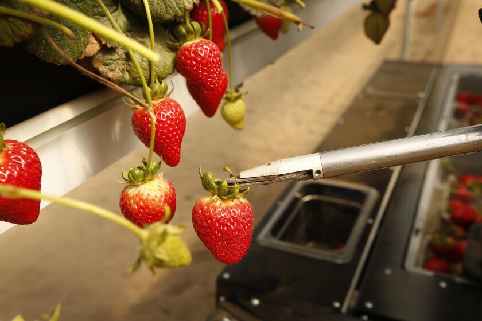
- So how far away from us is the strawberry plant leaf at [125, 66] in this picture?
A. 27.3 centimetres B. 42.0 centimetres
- B
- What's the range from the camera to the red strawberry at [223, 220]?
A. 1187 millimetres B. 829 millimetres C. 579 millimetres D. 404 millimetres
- D
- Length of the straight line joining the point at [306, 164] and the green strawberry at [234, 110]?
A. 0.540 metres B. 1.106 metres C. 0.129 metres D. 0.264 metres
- C
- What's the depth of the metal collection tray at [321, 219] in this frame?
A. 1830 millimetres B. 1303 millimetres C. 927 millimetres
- C
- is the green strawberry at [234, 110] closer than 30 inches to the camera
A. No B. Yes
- B
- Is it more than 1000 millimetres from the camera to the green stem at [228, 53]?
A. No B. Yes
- A
